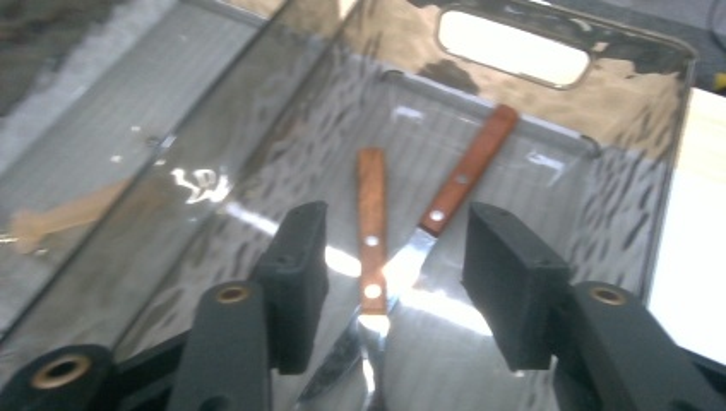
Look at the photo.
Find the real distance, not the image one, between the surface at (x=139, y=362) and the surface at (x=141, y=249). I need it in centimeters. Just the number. 12.0
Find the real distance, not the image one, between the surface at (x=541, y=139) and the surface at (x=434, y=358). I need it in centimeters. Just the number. 15.0
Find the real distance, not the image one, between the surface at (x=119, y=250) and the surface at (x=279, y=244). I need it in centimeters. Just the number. 11.0
